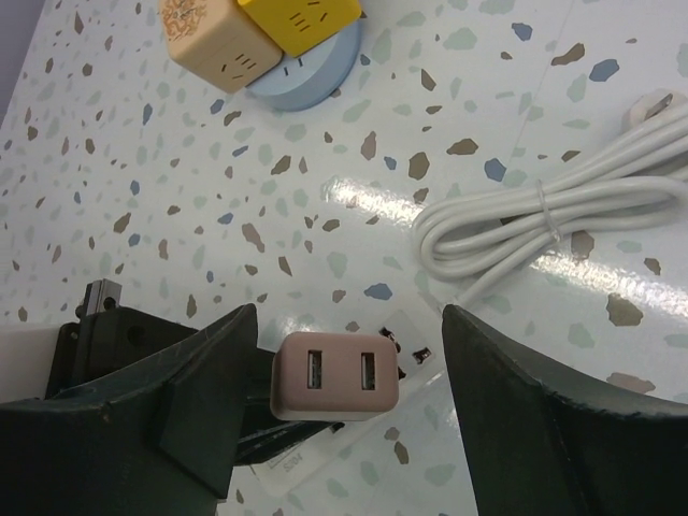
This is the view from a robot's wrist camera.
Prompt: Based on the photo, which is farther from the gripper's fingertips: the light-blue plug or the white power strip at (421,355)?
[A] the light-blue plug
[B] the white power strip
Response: [A] the light-blue plug

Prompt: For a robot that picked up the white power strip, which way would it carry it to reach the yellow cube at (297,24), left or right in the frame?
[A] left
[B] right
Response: [A] left

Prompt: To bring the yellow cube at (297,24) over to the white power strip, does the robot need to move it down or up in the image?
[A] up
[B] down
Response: [B] down

